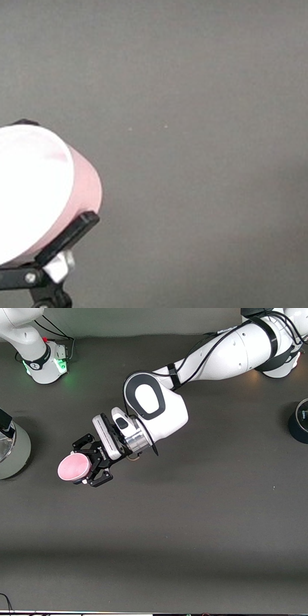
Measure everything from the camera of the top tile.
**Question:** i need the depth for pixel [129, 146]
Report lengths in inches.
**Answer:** 26.3

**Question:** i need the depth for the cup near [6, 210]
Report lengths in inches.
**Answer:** 13.0

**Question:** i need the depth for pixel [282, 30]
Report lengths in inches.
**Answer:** 23.9

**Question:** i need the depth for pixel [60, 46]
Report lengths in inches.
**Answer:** 26.8

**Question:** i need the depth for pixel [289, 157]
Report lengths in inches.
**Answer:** 24.3

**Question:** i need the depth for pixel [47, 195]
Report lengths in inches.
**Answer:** 13.0

